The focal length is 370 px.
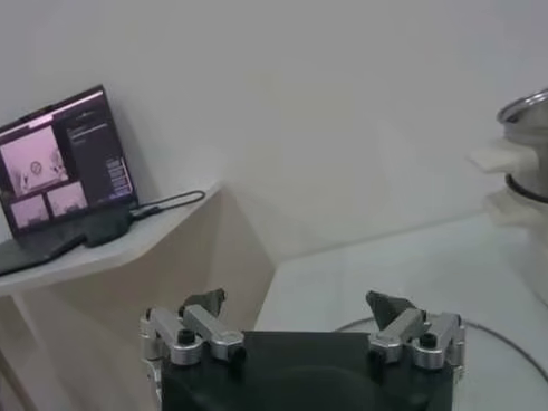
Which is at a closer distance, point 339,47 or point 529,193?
point 529,193

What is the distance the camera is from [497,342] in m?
0.389

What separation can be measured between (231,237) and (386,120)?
1.313ft

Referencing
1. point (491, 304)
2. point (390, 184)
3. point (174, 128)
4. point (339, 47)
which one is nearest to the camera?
point (491, 304)

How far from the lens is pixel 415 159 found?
68.1 centimetres

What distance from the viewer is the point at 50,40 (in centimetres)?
75.5

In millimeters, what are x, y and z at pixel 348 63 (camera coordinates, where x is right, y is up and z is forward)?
(135, 256, 657)

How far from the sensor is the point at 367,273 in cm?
62.1

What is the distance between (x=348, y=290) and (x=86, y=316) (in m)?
0.738

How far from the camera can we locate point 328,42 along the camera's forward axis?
654 millimetres

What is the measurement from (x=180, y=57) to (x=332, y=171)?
1.206 ft

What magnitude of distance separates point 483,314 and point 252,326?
1.789 feet

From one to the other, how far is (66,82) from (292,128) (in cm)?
48.9

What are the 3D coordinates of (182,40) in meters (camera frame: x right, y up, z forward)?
(-0.174, 0.313, 0.703)

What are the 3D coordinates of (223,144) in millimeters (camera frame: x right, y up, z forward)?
(-101, 123, 748)

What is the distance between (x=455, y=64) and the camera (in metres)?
0.623

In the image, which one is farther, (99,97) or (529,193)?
(99,97)

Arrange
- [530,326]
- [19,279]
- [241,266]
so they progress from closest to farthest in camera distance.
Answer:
1. [530,326]
2. [19,279]
3. [241,266]

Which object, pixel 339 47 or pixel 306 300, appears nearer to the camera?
pixel 306 300

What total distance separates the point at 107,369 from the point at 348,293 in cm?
78.5

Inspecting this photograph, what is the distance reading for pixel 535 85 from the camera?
611 millimetres

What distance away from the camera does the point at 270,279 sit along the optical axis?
0.819 m

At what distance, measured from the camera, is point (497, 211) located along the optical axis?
1.285ft
